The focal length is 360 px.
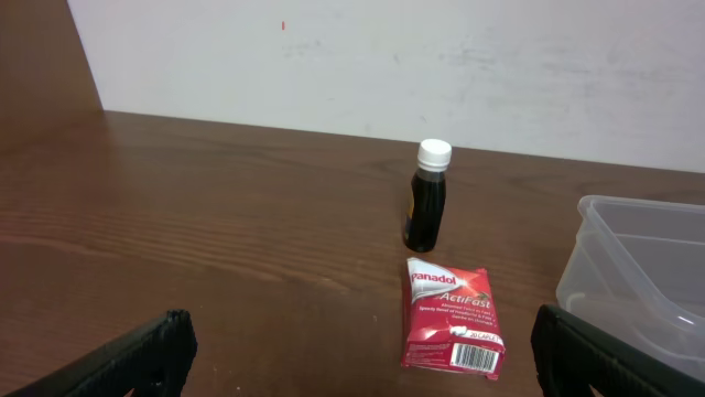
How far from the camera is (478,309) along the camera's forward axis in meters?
0.27

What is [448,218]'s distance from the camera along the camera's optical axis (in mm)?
423

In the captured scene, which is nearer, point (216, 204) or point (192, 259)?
point (192, 259)

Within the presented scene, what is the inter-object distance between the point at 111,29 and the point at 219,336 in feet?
1.88

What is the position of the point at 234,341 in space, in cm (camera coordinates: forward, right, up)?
(27.4, -9.3, -10.9)

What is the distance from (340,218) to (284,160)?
166 mm

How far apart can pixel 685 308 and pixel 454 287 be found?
8.58 inches

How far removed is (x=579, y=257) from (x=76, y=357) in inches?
15.31

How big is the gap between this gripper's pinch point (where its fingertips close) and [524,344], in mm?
43

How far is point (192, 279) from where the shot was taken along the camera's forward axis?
326mm

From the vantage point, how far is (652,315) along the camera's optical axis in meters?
0.21

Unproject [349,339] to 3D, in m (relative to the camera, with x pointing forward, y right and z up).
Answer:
(0.281, -0.004, -0.110)

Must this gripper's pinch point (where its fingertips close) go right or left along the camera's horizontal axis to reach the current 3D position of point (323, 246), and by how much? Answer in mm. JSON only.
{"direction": "left", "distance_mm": 32}

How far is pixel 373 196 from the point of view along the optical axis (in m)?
0.46

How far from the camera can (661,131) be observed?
519 millimetres

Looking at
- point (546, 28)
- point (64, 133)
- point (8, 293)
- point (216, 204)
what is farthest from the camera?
point (64, 133)

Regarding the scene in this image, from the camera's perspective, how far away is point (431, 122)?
1.872 ft

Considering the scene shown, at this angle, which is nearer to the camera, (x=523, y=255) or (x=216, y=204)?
(x=523, y=255)

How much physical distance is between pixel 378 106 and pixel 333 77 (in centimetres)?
8.3

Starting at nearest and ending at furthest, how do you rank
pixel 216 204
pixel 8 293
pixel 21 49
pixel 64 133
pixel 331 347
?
pixel 331 347 → pixel 8 293 → pixel 216 204 → pixel 21 49 → pixel 64 133

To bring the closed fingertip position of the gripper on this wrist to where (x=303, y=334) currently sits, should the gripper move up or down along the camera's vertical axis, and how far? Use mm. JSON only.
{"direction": "down", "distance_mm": 73}

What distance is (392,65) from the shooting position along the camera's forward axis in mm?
533

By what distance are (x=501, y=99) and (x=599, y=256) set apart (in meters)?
0.33

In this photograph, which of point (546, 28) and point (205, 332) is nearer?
point (205, 332)

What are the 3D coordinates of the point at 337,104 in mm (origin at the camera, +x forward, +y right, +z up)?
(580, -29, 154)

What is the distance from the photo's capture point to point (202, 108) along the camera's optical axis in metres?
0.63

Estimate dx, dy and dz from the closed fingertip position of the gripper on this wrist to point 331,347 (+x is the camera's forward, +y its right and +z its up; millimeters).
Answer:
(178, -18, -80)
